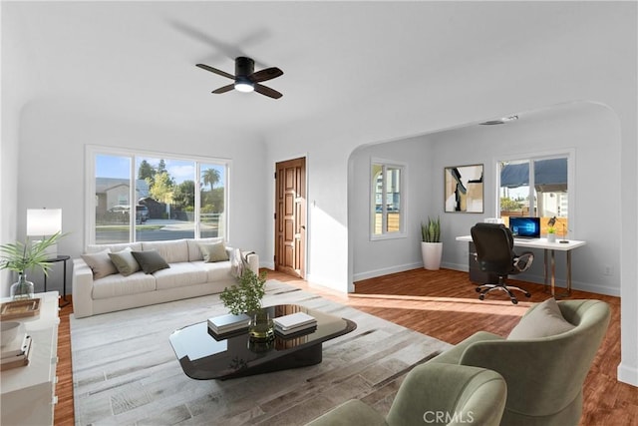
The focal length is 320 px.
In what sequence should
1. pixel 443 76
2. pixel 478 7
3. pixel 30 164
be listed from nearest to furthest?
pixel 478 7 < pixel 443 76 < pixel 30 164

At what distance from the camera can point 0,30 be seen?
7.92 ft

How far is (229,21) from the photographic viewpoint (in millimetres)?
2480

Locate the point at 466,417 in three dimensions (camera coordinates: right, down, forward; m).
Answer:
(0.39, 0.54, 0.86)

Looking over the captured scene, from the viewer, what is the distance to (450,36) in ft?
8.82

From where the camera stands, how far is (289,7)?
2.31 metres

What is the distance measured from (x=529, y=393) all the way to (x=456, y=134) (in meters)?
5.63

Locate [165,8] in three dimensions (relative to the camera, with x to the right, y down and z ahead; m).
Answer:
(-1.10, -1.47, 2.32)

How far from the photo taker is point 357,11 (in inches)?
93.0

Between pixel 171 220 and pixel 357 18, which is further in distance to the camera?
pixel 171 220

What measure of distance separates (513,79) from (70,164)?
223 inches

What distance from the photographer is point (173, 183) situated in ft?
18.5

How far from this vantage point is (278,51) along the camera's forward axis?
117 inches

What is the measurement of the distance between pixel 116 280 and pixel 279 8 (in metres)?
3.47

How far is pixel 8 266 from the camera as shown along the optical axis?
2.53m

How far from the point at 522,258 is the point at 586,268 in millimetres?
1297

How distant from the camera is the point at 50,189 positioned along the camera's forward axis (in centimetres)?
452

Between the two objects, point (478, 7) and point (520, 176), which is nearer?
point (478, 7)

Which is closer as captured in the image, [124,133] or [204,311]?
[204,311]

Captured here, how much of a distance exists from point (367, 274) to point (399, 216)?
136cm

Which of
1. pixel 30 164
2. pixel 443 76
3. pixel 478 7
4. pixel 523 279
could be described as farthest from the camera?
pixel 523 279

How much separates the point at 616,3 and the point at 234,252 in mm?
4747

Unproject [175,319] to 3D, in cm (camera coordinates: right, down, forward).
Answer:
(-159, 118, 358)
